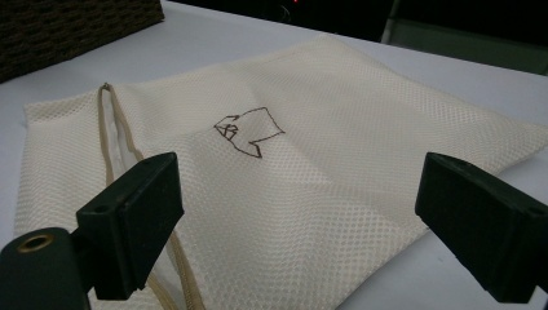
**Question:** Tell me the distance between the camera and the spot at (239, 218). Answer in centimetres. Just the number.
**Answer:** 18

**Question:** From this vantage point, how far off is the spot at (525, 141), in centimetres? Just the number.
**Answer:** 23

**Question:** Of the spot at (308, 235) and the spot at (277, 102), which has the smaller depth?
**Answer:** spot at (308, 235)

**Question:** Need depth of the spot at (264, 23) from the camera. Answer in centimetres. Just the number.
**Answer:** 48

